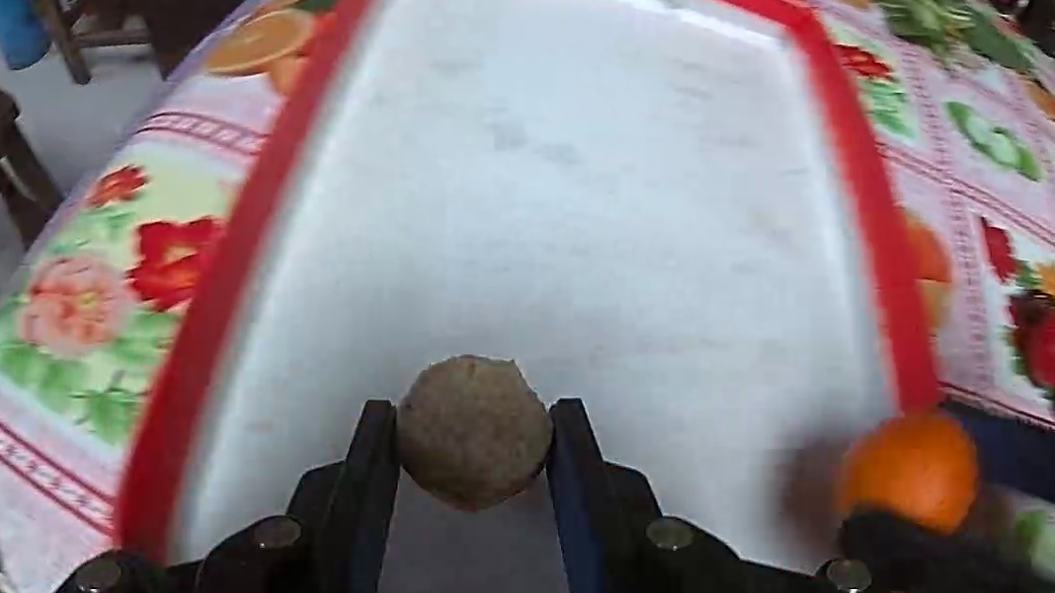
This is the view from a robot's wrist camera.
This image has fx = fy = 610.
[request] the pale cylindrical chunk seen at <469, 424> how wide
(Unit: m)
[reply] about 0.028 metres
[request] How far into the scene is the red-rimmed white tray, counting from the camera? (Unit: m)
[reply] about 0.204 metres
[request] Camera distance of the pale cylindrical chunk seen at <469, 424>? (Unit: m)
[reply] about 0.106 metres
